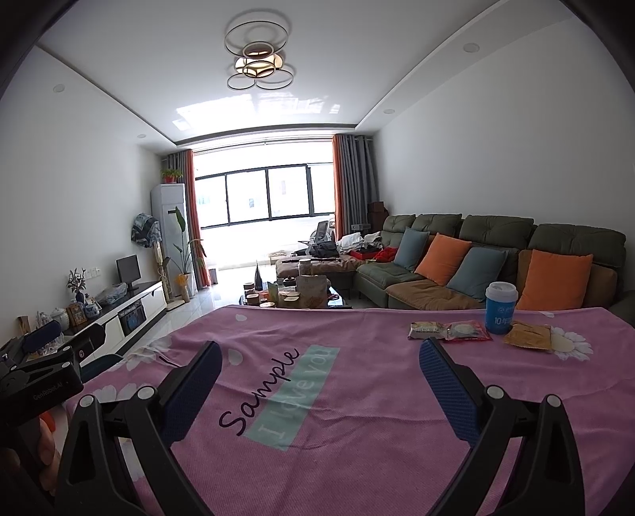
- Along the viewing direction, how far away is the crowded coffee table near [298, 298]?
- 1141mm
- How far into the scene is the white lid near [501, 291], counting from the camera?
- 296mm
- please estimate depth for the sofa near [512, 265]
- 1113mm
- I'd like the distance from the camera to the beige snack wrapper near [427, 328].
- 345mm
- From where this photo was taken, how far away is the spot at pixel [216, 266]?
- 4116mm
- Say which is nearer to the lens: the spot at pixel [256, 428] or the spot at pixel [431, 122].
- the spot at pixel [256, 428]
